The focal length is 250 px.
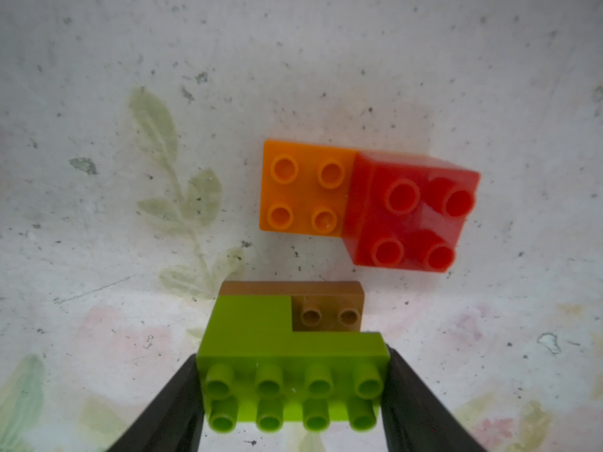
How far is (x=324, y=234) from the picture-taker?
0.325ft

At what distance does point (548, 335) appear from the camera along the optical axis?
140 mm

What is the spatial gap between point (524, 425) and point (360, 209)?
0.630 feet

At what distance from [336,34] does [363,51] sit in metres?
0.010

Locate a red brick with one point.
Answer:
[408, 212]

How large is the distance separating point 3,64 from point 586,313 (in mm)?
267

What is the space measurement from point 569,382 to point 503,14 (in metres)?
0.186

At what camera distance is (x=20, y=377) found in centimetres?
13.0

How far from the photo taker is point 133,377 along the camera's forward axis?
0.135m

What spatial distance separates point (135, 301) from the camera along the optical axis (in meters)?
0.117

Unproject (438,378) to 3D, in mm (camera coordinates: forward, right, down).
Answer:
(148, 76, 80)

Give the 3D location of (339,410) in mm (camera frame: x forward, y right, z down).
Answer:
(90, 13, 60)

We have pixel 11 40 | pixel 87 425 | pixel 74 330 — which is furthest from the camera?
pixel 87 425

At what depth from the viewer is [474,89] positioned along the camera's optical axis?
93mm

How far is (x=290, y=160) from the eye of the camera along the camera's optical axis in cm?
8.4

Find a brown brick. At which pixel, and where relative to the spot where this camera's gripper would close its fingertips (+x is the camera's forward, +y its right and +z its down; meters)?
(326, 309), offset (0.016, 0.015, -0.015)

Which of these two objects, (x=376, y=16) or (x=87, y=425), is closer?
(x=376, y=16)

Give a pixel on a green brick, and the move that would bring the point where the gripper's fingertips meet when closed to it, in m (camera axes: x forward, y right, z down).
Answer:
(283, 345), offset (-0.010, -0.002, -0.011)

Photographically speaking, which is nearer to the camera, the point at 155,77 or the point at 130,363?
the point at 155,77

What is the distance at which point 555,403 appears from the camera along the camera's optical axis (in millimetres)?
161
